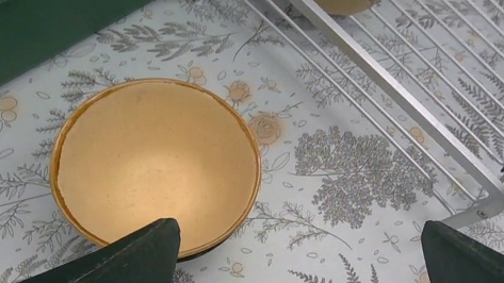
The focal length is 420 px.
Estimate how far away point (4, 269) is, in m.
0.270
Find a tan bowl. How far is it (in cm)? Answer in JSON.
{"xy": [155, 149], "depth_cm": 28.2}
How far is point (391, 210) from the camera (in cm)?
35.5
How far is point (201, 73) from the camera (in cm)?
34.8
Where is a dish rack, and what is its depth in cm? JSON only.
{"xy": [486, 98], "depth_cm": 42.1}
